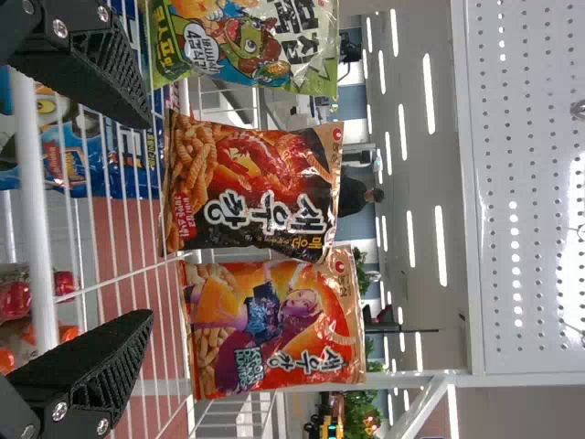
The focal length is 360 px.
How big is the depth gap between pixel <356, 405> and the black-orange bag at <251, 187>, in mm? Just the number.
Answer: 7055
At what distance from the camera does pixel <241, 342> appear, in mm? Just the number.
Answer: 411
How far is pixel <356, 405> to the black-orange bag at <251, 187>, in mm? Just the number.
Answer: 8191
